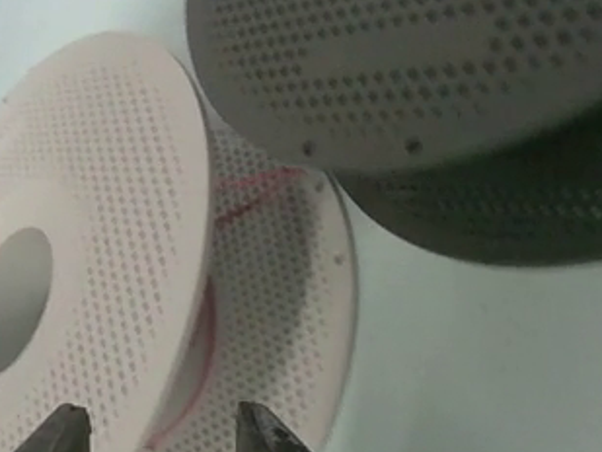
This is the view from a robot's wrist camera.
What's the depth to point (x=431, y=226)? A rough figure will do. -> 10 inches
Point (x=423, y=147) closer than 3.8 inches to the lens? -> nope
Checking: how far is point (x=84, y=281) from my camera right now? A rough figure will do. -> 10 inches
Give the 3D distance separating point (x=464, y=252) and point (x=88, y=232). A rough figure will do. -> 4 inches
